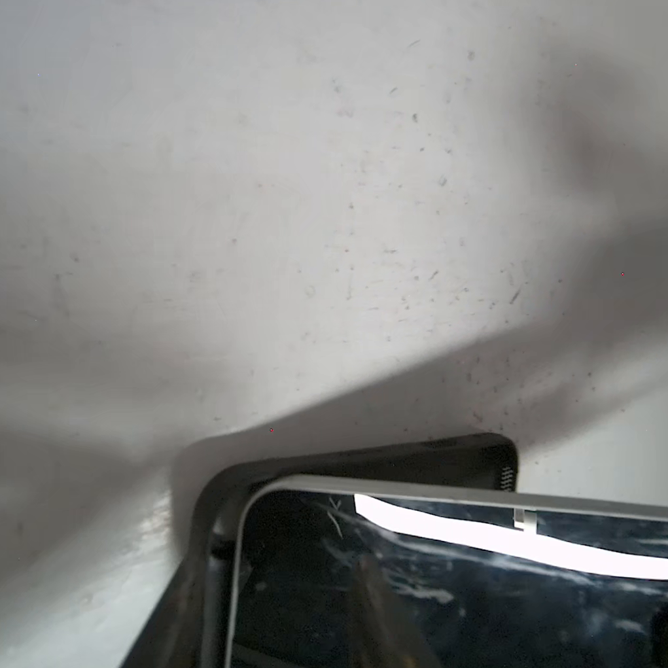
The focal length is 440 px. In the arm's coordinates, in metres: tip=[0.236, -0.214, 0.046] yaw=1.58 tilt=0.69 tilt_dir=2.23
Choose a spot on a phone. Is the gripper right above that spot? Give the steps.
Phone: pixel (534, 585)
Where the gripper would land: (226, 537)
Offset right in the picture ≈ 0.076 m
Offset up in the picture ≈ -0.019 m
Picture right, in the arm's axes = (cos(yaw), sin(yaw)) = (cos(1.58), sin(1.58)) = (-0.009, 1.000)
Picture up, in the arm's axes = (-sin(yaw), cos(yaw)) = (-1.000, -0.009)
Move = offset right · picture right + offset up · picture up = 0.076 · (-0.009, 1.000) + (-0.019) · (-1.000, -0.009) = (0.018, 0.076) m
New position = tip + move = (0.236, -0.214) + (0.018, 0.076) = (0.254, -0.138) m
Length of the move = √(0.018² + 0.076²) = 0.078 m
Lined up (within 0.02 m)? 0.078 ≥ 0.02, so no
